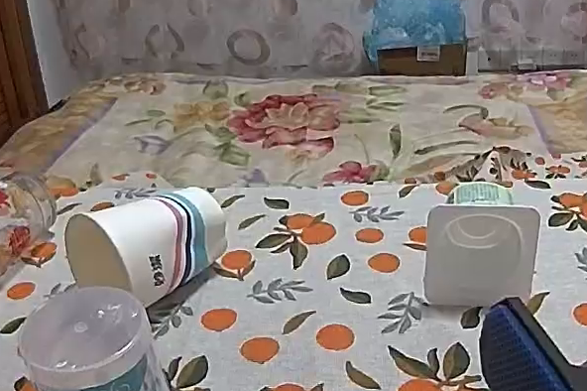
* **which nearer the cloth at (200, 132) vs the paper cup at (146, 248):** The paper cup
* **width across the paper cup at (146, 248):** 2.3 inches
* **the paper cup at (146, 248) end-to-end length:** 3.9 inches
